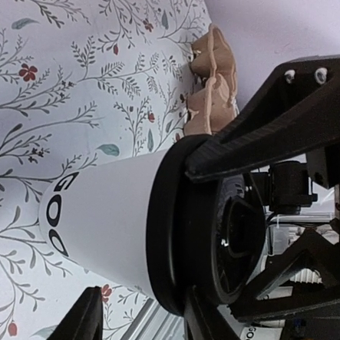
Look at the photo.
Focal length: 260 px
Input: Is the gripper going to be short of the white cup at (106, 215) even after moving 0.05 meters in the direction it points?
Output: No.
Input: Using the camera on my hand, how far up or down is the white cup at (106, 215) from where I point?
Output: 0.021 meters up.
Input: How much left-right adjustment before the fingers are lined up with the black lid at (168, 231)?
Output: 0.009 meters to the right.
Input: Is moving up or moving down in the wrist cam view what aims the gripper at the black lid at (168, 231)?
Output: Up.
Input: Compute the lateral displacement of the white cup at (106, 215) from the center of the fingertips.
Output: 0.016 meters to the left.
